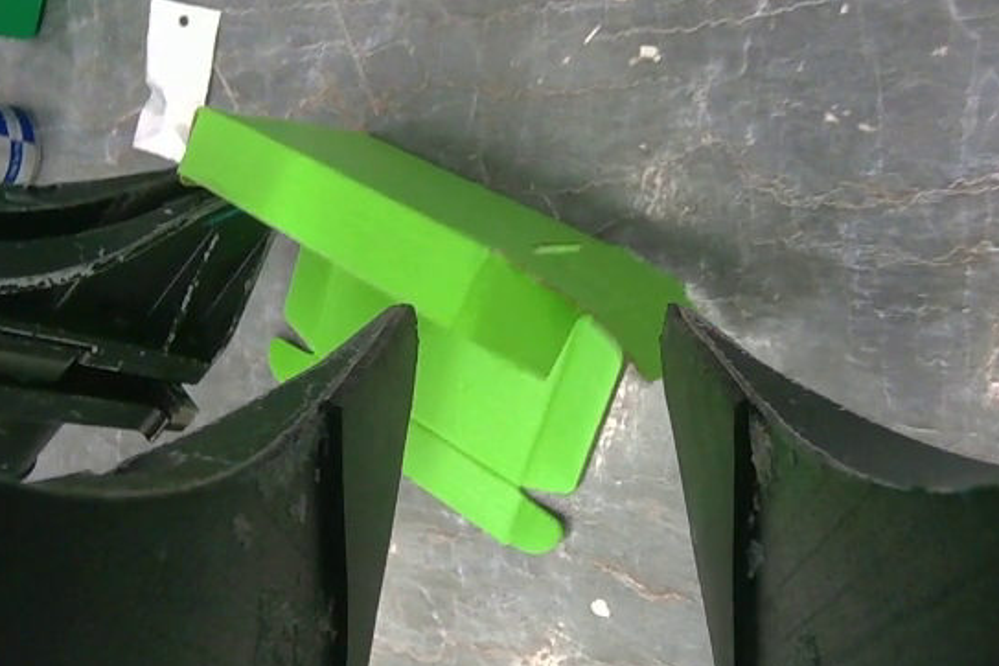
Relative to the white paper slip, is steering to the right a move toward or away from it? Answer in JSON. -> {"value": "away from"}
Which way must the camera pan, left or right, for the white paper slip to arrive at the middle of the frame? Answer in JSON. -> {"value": "left"}
